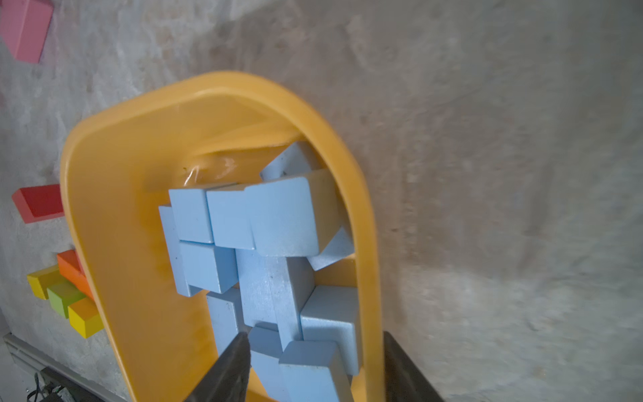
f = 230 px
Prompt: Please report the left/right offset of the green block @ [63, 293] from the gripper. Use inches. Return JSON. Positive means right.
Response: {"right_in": -11.8}

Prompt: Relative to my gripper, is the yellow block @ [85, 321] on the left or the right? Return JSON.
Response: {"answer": "left"}

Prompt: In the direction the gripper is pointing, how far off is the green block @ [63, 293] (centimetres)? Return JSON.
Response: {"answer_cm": 13.4}

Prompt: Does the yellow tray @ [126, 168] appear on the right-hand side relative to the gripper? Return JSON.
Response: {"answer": false}

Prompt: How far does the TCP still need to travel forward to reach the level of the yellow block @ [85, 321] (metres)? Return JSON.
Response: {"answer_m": 0.109}

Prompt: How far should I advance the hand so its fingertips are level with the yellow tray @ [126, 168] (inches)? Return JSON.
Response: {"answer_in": 2.8}

